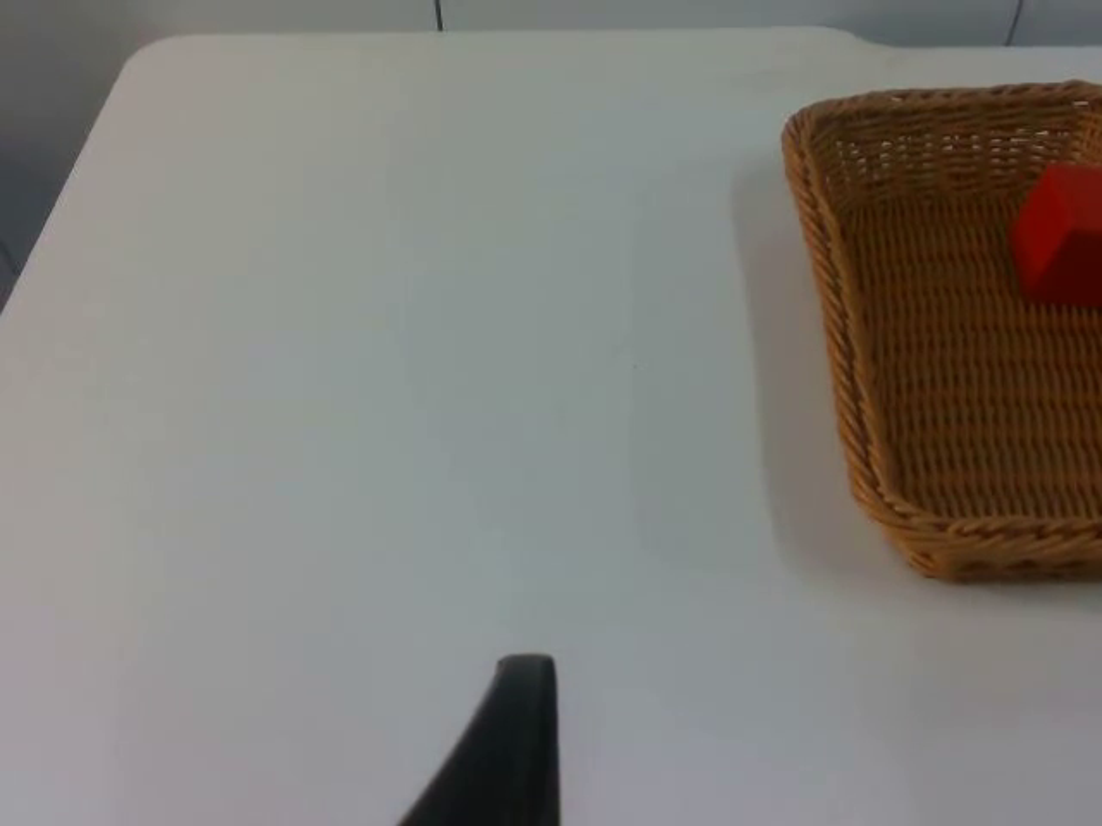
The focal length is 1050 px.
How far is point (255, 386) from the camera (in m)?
0.538
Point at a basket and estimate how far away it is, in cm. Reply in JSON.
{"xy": [830, 310], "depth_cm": 48.9}
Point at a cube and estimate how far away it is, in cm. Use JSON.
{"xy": [1063, 233], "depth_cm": 51.8}
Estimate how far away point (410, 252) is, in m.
0.606
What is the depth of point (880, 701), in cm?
42.3
